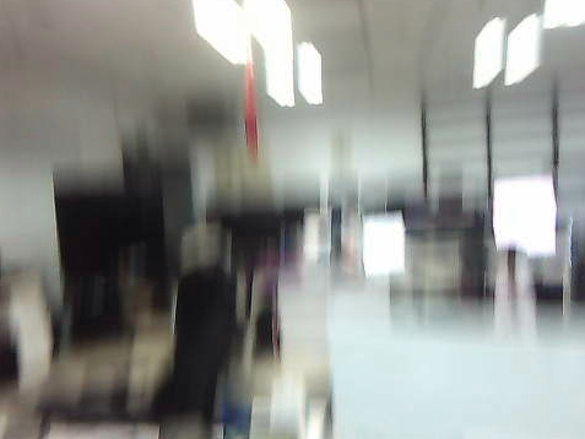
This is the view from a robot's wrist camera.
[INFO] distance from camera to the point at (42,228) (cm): 493
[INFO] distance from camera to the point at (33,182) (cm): 487
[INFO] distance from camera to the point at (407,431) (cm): 98
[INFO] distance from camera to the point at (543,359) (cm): 88
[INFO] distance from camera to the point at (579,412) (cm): 86
